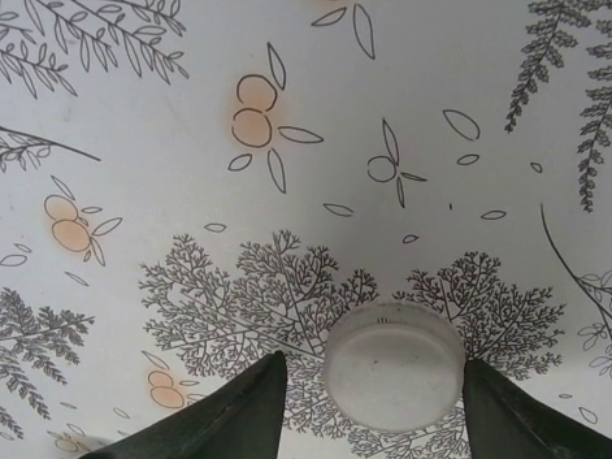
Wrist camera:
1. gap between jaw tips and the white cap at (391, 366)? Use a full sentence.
The distance separating the white cap at (391, 366) from the fingertips is 0.012 m.
